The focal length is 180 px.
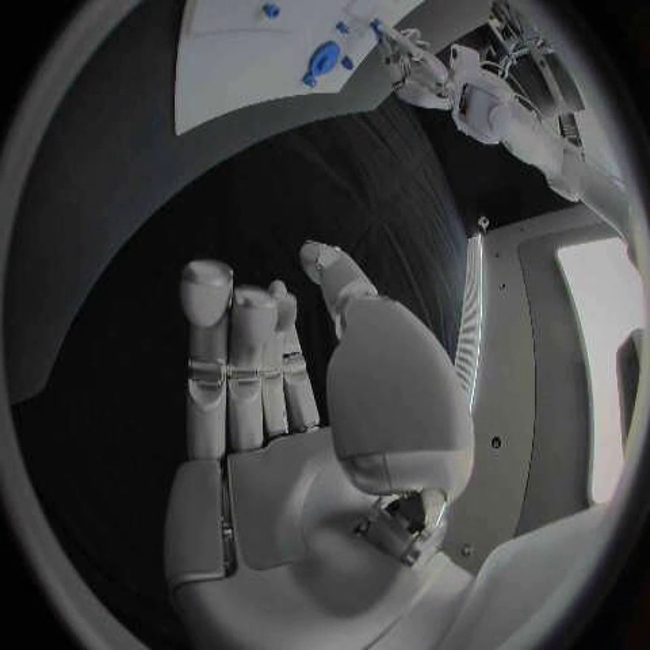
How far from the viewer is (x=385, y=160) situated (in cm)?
111.5

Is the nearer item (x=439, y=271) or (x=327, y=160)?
(x=327, y=160)

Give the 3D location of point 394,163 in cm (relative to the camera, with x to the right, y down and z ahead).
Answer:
(61.0, -105.4, 119.2)

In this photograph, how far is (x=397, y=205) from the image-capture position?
112.3 centimetres

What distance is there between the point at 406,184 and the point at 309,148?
3.177 feet

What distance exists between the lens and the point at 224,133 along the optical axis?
0.670 ft

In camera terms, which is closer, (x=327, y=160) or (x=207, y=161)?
(x=207, y=161)

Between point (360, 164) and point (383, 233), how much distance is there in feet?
1.251

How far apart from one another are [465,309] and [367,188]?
1597 mm

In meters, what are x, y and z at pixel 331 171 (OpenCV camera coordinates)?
(0.058, -0.625, 0.803)

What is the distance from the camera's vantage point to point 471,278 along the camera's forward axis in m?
1.812

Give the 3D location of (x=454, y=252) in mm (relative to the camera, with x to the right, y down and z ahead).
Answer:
(1568, -677, 1727)

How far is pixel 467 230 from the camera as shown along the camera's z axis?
2179 millimetres

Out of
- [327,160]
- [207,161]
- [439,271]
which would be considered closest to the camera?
[207,161]

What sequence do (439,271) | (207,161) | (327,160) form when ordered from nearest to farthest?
1. (207,161)
2. (327,160)
3. (439,271)

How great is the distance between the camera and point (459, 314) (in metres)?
1.622

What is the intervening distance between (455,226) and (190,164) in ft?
9.077

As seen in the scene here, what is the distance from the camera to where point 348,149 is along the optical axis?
89.4 centimetres

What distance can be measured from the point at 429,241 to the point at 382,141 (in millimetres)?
785

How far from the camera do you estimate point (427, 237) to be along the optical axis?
1341 mm

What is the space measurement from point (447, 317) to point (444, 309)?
76mm

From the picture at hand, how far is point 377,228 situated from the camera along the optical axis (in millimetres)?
966
